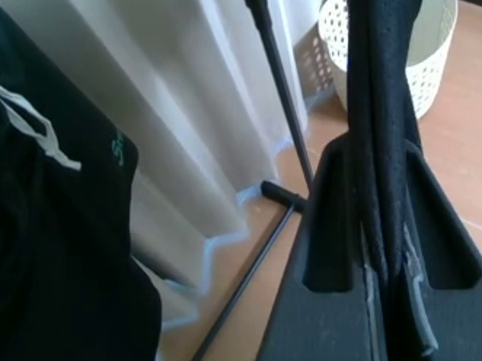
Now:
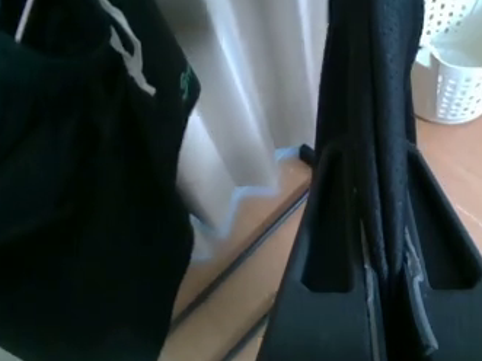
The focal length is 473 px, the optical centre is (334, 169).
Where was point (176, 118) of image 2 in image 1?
[117, 186]
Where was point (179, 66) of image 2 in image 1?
[109, 135]
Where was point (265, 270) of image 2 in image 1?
[254, 314]
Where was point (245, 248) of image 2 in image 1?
[229, 297]
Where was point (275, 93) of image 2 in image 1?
[220, 138]
